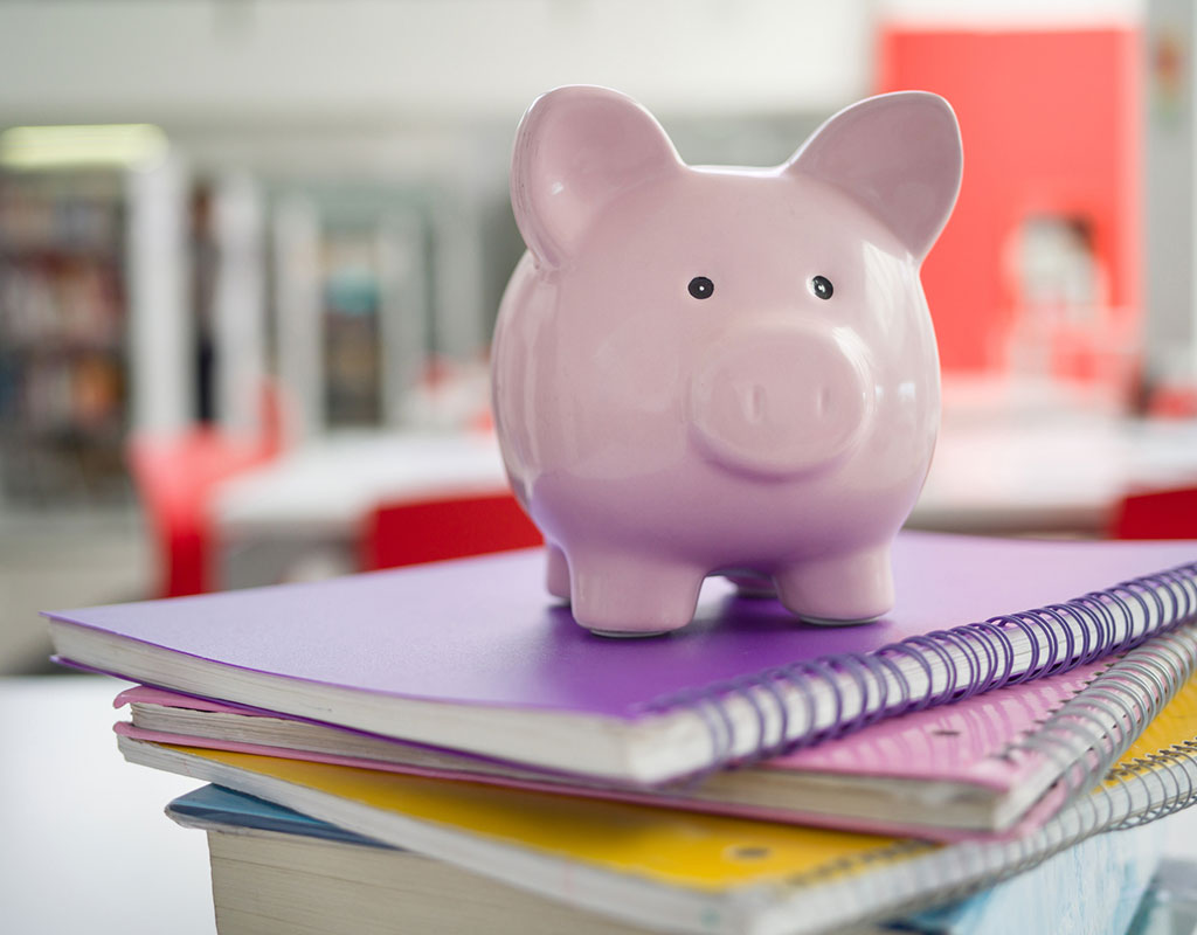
From the point at 691,427, how far is the piggy bank seen at 721,355 in m? -> 0.020
Depth to the piggy bank seen at 721,355, please. Answer in m. -> 0.478
Depth of the point at 849,152 from the viewer in m? -> 0.504
How far away does the point at 714,401 sit from the point where this was shot in m? -> 0.477
Using depth, how far is the point at 714,401 from the point at 849,152 in m? -> 0.081
So how far away from us is the point at 691,427 in this picture in m? -> 0.482
depth of the point at 149,656
Answer in m. -> 0.489
